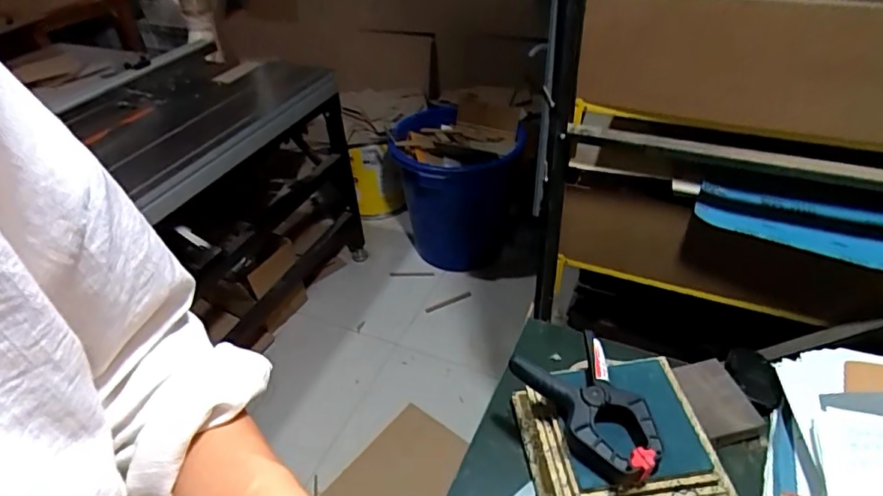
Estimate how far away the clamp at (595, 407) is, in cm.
54.5
